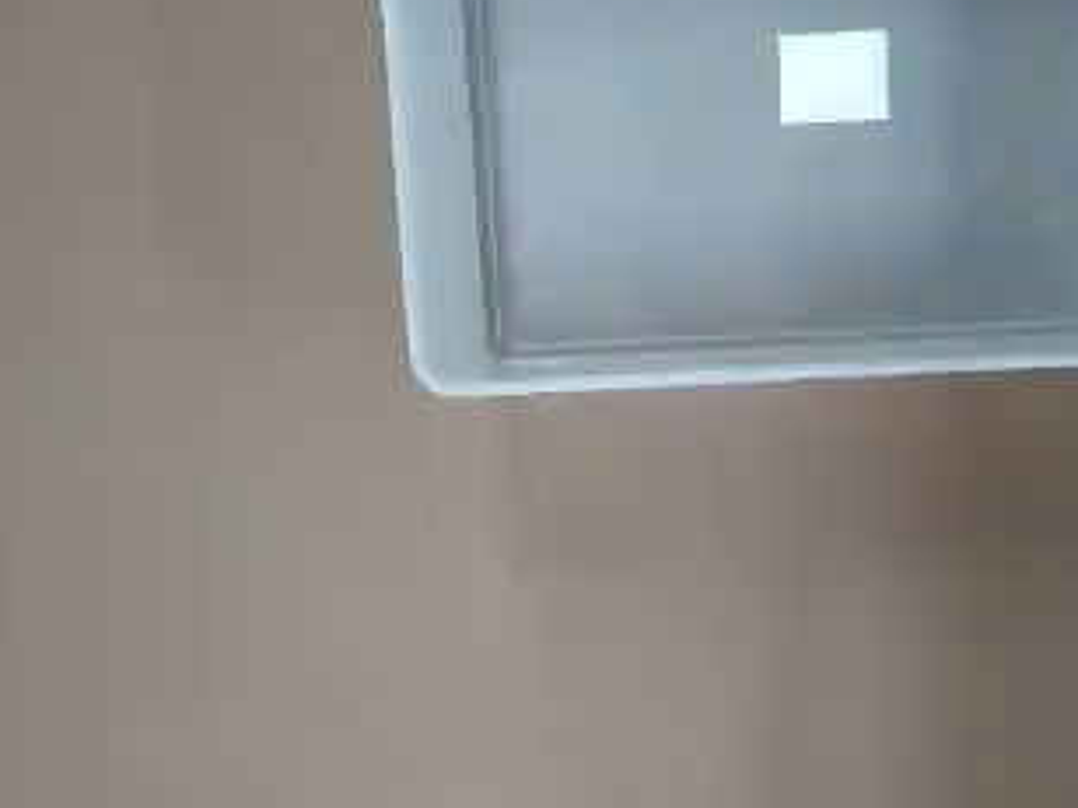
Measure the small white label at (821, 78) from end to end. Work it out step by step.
Actual span ~ 4.4 cm
Opposite edges: (782, 78), (887, 78)
Span in pixels = 887 - 782 = 105 px
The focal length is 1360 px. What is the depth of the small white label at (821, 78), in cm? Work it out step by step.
Depth = focal length * actual span / span in pixels = 1360 * 4.4 / 105 = 57.0 cm
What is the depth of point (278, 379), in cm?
59.3
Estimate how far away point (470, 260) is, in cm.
55.9
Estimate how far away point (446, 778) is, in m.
0.622
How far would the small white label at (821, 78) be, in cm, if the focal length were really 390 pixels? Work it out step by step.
Depth = focal length * actual span / span in pixels = 390 * 4.4 / 105 = 16.3 cm
